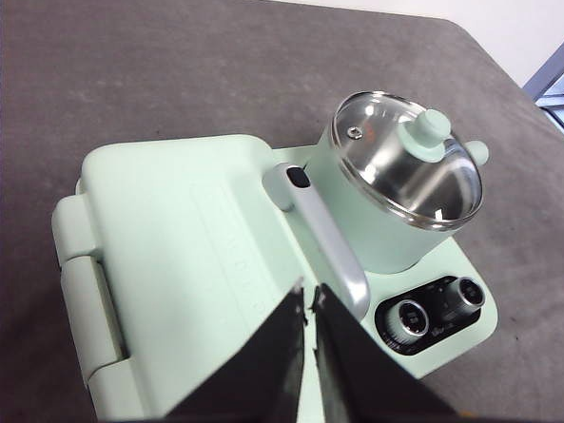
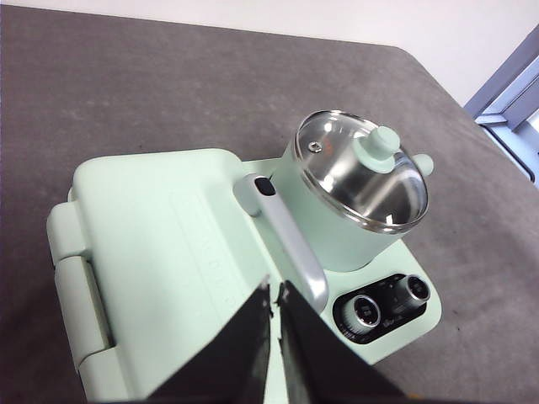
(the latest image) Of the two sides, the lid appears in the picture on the right.
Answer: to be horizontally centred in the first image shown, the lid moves left.
